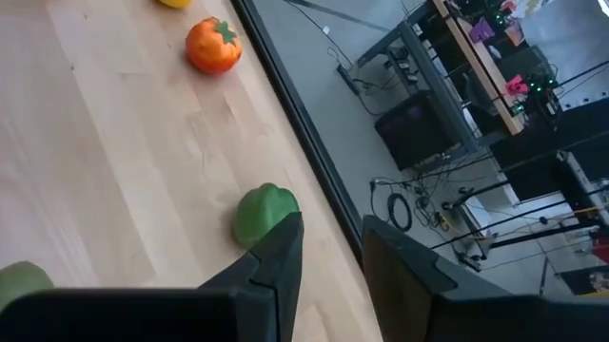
To face the orange-red tomato-like fruit at x=214, y=48 head-on, the hand should translate 14.4 cm left and 6.7 cm up.
The gripper's remaining advance to be level with the orange-red tomato-like fruit at x=214, y=48 is 37.4 cm.
